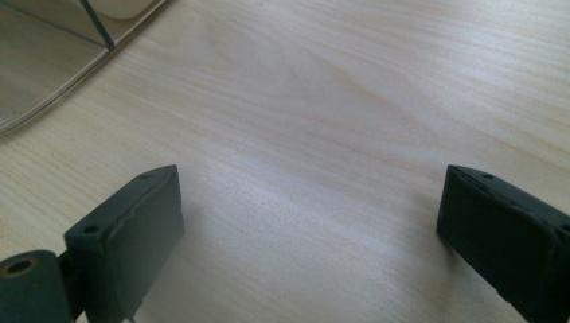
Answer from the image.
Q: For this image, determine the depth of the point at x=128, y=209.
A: 6 cm
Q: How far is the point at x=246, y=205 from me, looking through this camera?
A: 11 cm
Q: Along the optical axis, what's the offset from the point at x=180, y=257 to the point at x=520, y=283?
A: -3 cm
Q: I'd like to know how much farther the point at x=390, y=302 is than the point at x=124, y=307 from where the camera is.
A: 3 cm
